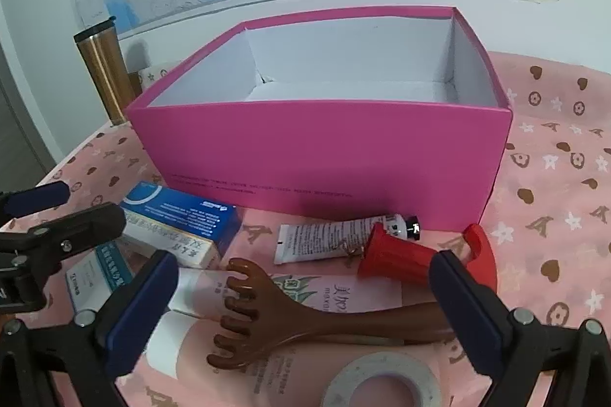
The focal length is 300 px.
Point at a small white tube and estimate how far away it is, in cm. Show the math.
Pixel: (307, 242)
Edges: (344, 221), (348, 255)
Size in the image = √((348 - 344)² + (255 - 221)²) = 34 px
Physical size ≈ 2.4 cm
Depth = focal length · physical size / size in the image = 300 · 2.4 / 34 = 21.2 cm
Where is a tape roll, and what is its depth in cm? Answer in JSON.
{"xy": [405, 367], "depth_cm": 11.5}
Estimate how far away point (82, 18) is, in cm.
53.7
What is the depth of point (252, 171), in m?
0.218
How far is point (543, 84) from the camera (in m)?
0.285
